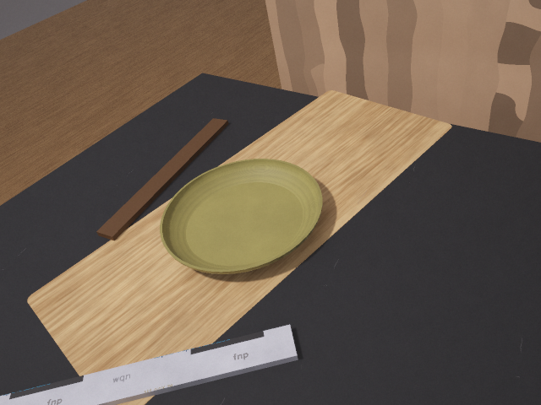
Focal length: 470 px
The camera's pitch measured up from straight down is 50°.
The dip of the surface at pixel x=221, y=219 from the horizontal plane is 0°.
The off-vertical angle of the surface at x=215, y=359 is 90°.
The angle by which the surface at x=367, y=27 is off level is 90°.
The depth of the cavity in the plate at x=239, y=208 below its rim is 2.0 centimetres.
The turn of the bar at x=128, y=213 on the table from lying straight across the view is 61°.
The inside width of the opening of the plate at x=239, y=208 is 18.6 centimetres.
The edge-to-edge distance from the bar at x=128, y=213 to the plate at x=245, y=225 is 4.9 centimetres.
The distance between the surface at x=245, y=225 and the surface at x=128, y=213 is 16.1 centimetres.
